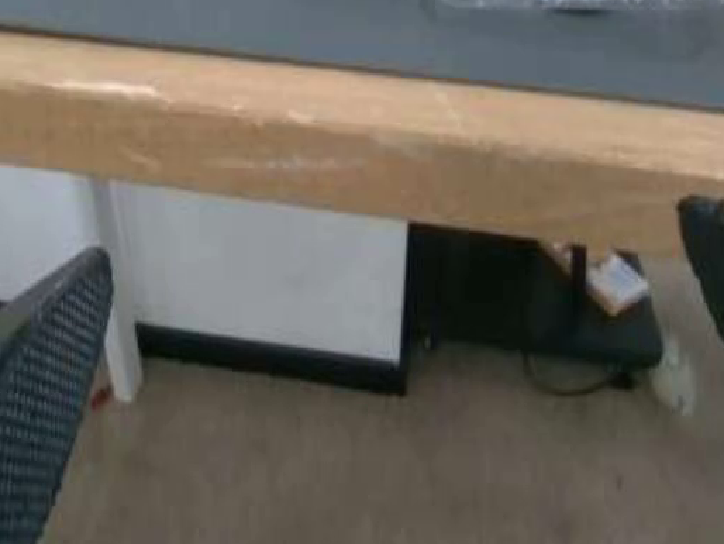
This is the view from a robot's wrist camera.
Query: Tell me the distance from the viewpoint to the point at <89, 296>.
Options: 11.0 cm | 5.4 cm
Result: 11.0 cm
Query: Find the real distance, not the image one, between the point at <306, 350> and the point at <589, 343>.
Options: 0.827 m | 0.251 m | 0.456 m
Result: 0.456 m
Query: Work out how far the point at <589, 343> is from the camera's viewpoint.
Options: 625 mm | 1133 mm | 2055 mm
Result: 1133 mm
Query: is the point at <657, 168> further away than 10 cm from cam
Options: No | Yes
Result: Yes
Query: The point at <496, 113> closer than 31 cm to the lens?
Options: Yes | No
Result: Yes
